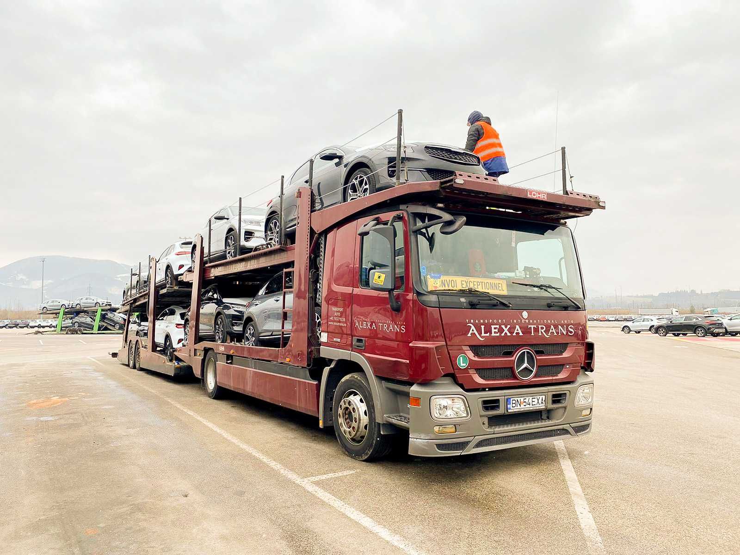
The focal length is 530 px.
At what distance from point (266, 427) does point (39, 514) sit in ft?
10.7

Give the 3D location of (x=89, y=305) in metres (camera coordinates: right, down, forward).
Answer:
(-21.14, 2.15, 40.00)

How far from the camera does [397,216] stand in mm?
4719

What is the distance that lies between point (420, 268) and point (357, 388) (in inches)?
55.7

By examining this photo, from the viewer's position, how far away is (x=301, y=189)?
653 centimetres

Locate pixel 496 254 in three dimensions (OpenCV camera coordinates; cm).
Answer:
(117, -22, 489)

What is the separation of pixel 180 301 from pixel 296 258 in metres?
7.32

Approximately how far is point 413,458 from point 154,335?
987 cm

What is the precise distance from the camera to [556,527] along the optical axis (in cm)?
361

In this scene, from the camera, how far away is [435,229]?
4691mm

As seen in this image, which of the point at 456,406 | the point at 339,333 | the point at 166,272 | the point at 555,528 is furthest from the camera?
the point at 166,272

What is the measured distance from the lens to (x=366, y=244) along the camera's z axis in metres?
5.23

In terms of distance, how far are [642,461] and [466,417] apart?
232cm

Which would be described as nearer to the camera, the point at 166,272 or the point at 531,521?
the point at 531,521

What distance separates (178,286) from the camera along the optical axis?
39.1ft

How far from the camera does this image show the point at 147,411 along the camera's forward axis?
821cm

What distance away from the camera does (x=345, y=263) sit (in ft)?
18.1

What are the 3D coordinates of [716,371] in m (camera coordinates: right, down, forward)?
(9.48, 2.57, 14.48)

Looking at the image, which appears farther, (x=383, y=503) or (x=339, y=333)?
(x=339, y=333)

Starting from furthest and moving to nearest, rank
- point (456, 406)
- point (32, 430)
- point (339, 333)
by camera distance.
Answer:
point (32, 430) → point (339, 333) → point (456, 406)

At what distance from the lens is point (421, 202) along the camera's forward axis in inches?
186

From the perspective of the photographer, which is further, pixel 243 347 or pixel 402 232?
pixel 243 347

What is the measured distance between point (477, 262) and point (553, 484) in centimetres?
202
